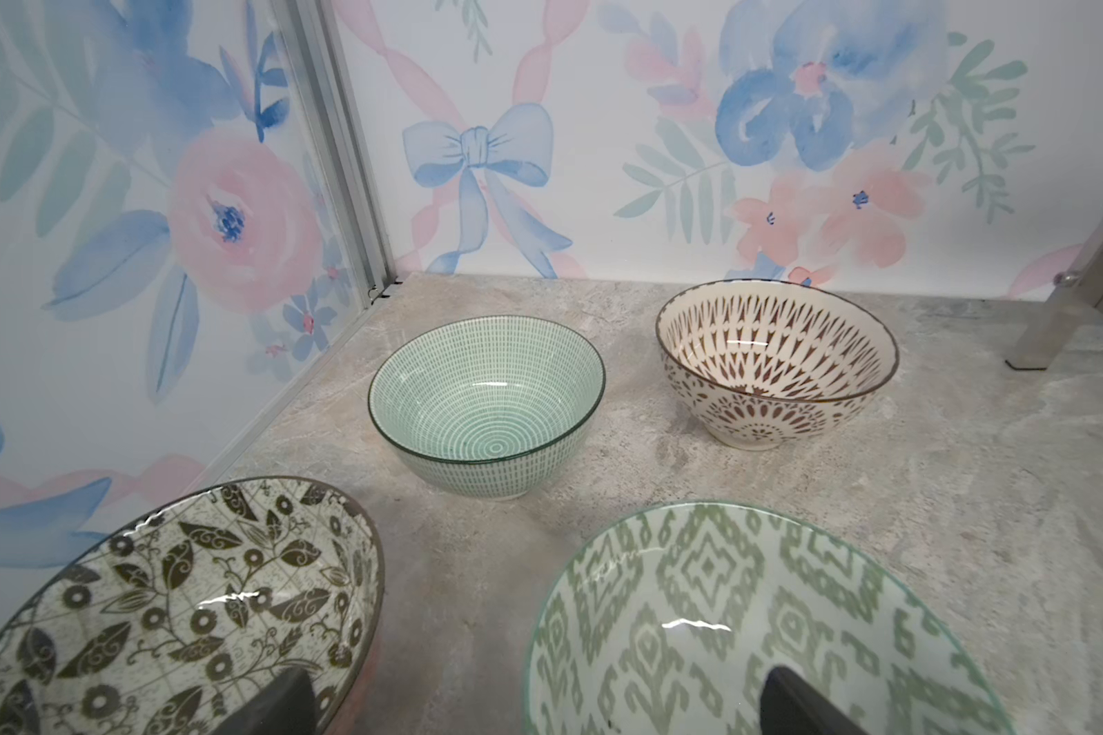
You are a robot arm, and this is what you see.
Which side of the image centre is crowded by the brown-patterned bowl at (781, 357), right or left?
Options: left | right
right
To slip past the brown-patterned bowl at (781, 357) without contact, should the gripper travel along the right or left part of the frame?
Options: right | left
left
